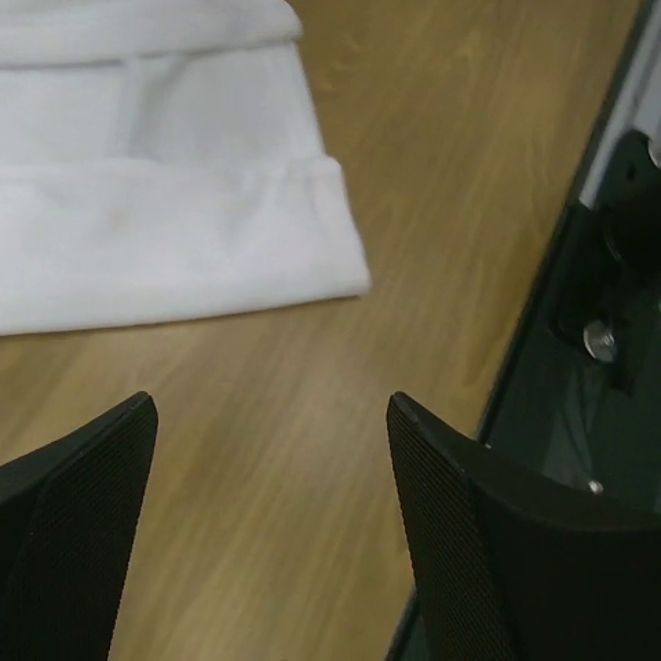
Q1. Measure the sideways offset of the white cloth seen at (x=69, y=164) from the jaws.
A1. Probably 12.0 centimetres left.

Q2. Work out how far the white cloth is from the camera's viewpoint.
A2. It's about 30.4 centimetres away.

